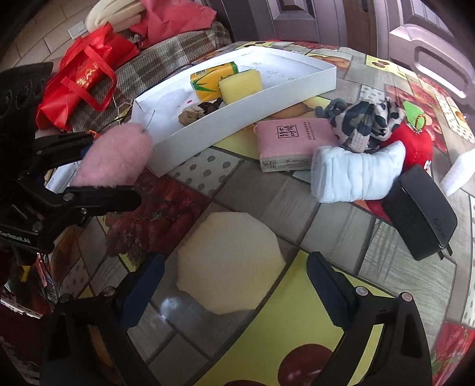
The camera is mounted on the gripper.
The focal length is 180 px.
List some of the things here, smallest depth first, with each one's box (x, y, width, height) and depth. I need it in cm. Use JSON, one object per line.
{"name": "black and white cloth", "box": [316, 97, 89, 56], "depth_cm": 9.3}
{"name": "white folded cloth", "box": [311, 141, 95, 62], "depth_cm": 10.9}
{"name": "pink tissue pack", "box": [254, 118, 85, 54], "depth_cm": 14.0}
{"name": "yellow sponge", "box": [218, 69, 45, 36], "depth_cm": 21.3}
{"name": "yellow green soap box", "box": [190, 61, 49, 41], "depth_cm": 23.3}
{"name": "white cardboard box", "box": [131, 47, 205, 130], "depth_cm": 25.8}

